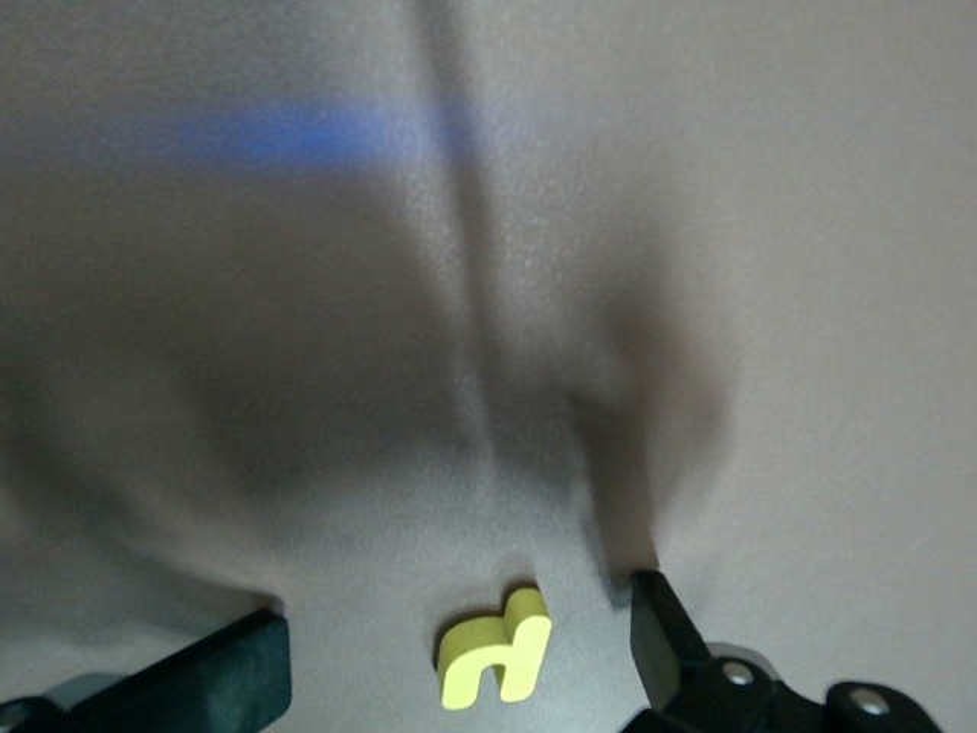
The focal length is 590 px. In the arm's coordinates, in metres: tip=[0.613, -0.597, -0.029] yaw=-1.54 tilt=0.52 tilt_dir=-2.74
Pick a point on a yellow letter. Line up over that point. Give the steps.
Yellow letter: pixel (507, 642)
Where the gripper would land: (456, 596)
Offset right in the image ≈ 0.009 m
Offset up in the image ≈ 0.018 m, ignoring height (the point only appears below the landing spot because of the viewpoint)
Image right, in the arm's axes = (cos(yaw), sin(yaw)) = (cos(-1.54), sin(-1.54)) = (0.031, -1.000)
Image up, in the arm's axes = (-sin(yaw), cos(yaw)) = (1.000, 0.031)
Move = offset right · image right + offset up · image up = 0.009 · (0.031, -1.000) + 0.018 · (1.000, 0.031) = (0.018, -0.008) m
Target = tip + move = (0.613, -0.597) + (0.018, -0.008) = (0.631, -0.605) m
Length of the move = √(0.018² + (-0.008)²) = 0.01970 m
Lined up before the move (within 0.02 m)? 0.01970 < 0.02, so yes
